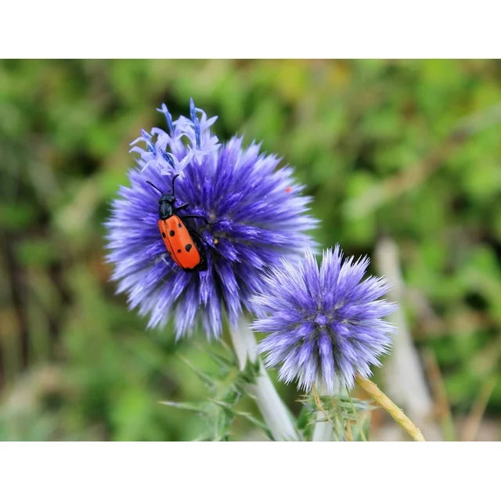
**Give the true size of the red beetle along its longest axis. Report lengths in centimetres.**
1.7

**How wide does the hand have to open to take the purple floret @ x=218, y=197, in centimetres?**
3.9

**How wide does the green plant stem @ x=264, y=386 measure, in centimetres?**
0.4

